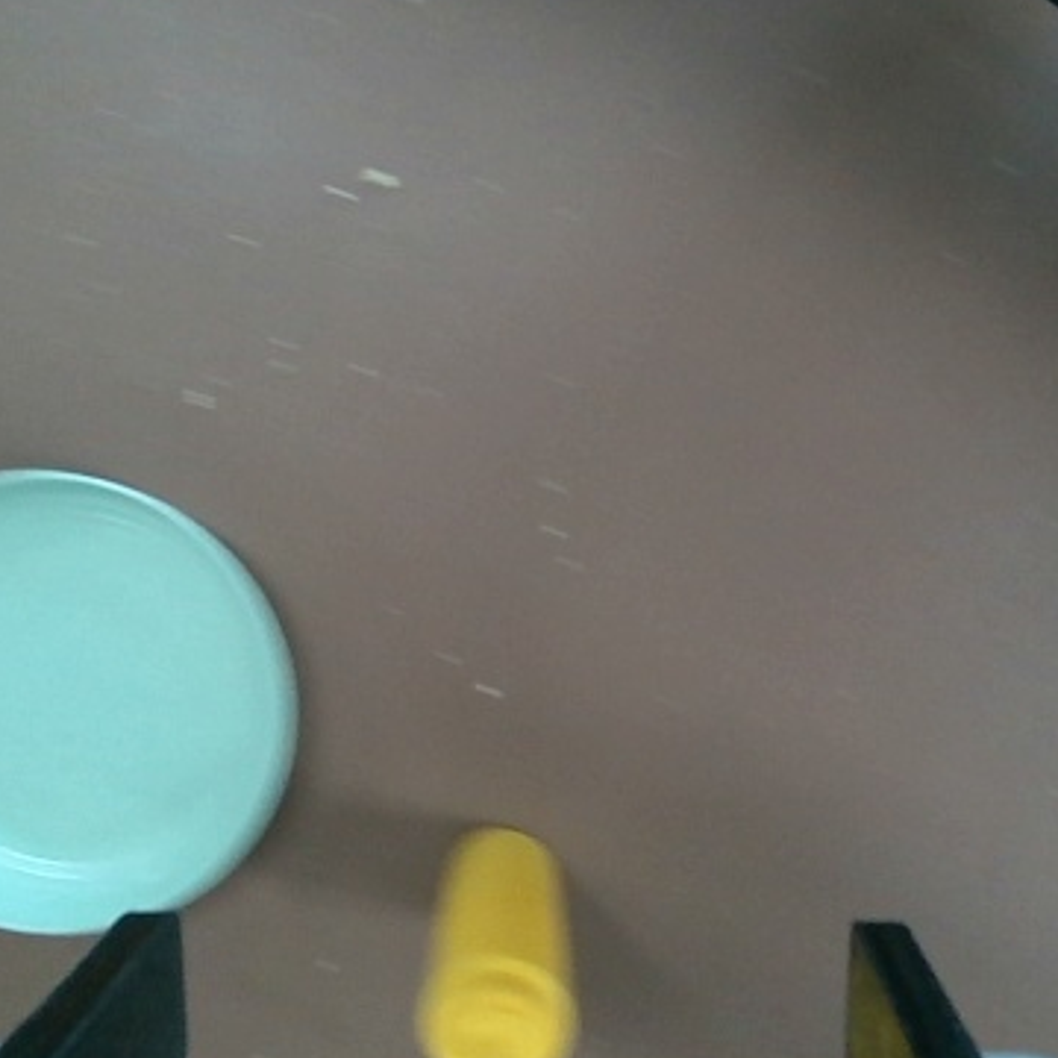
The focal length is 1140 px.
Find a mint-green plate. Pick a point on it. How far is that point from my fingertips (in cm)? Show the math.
Where the fingertips would meet: pixel (526, 945), depth ≈ 16.4 cm
Mint-green plate: pixel (48, 703), depth ≈ 49.5 cm
Ahead = object depth − fingertip depth = 49.5 − 16.4 = 33.1 cm
Right of the fingertips ≈ -23.1 cm
Down from the fingertips ≈ 1.6 cm
Total distance = √(ahead² + right² + down²) = √(33.1² + (-23.1)² + 1.6²) = 40.4 cm
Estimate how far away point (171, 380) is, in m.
0.491
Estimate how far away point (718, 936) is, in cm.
52.8
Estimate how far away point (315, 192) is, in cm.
48.7
